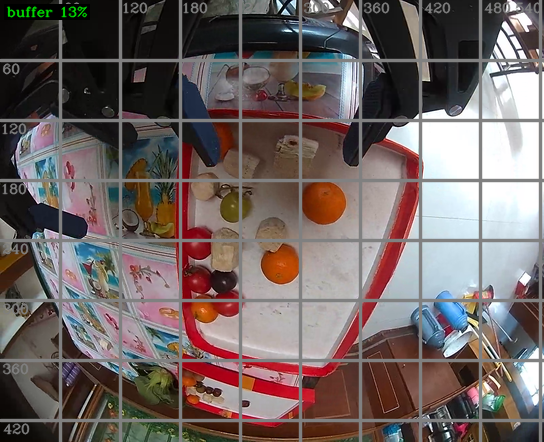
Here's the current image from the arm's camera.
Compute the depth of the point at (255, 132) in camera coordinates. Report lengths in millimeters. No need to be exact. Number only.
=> 168
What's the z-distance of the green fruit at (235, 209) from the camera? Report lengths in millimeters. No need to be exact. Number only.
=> 173
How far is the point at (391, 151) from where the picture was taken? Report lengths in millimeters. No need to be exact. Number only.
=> 161
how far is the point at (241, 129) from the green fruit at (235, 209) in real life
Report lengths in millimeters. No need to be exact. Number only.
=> 70
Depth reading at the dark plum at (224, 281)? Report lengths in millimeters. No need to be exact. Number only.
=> 201
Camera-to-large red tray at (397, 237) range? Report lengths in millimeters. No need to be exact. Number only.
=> 166
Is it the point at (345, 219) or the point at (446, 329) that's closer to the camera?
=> point at (345, 219)
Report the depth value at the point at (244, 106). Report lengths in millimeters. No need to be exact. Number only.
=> 169
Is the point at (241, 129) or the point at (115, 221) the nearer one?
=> point at (241, 129)
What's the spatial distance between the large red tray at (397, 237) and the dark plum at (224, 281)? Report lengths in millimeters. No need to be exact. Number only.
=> 172
